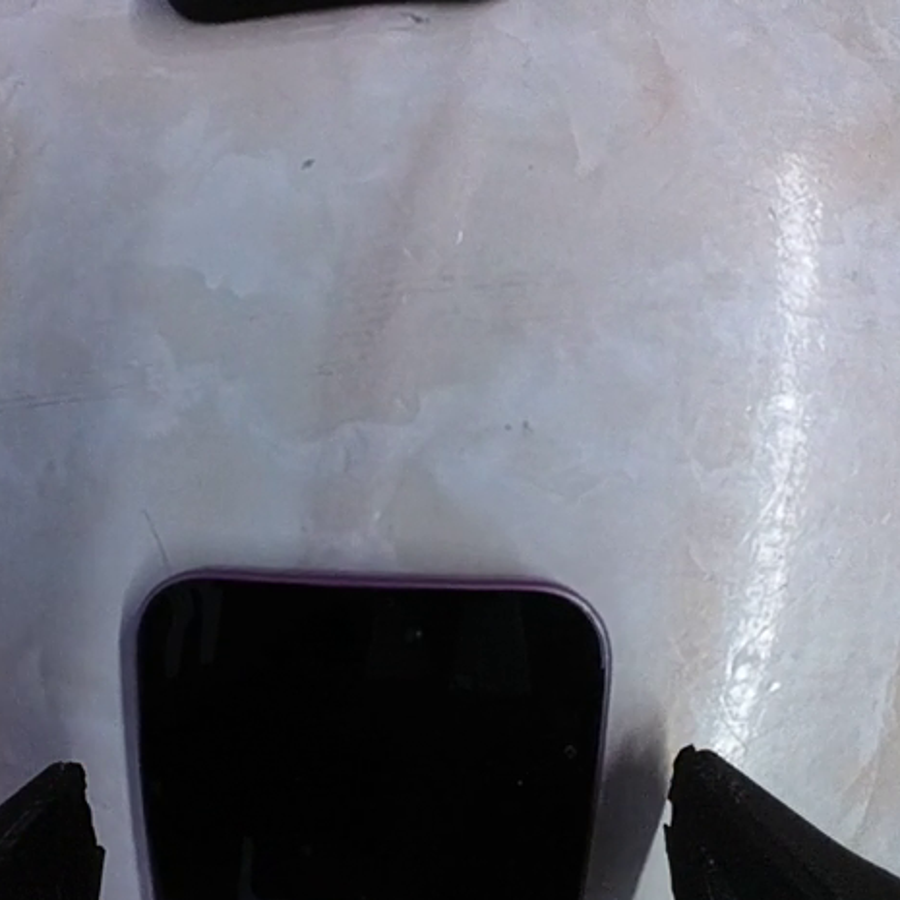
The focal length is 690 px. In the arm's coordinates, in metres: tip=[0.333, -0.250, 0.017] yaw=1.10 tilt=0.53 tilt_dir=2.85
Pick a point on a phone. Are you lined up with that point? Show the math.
Phone: at (376, 746)
Going straight down, the gripper lands at: (383, 790)
Gap right in the image ≈ -0.002 m
Gap up in the image ≈ 0.008 m
Image right, in the arm's axes = (cos(yaw), sin(yaw)) = (cos(1.10), sin(1.10)) = (0.454, 0.891)
Image up, in the arm's axes = (-sin(yaw), cos(yaw)) = (-0.891, 0.454)
Move = gap right · image right + gap up · image up = -0.002 · (0.454, 0.891) + 0.008 · (-0.891, 0.454) = (-0.008, 0.002) m
New position = tip + move = (0.333, -0.250) + (-0.008, 0.002) = (0.325, -0.248) m
Distance to move = √((-0.008)² + 0.002²) = 0.008 m
Lined up (within 0.02 m)? 0.008 < 0.02, so yes
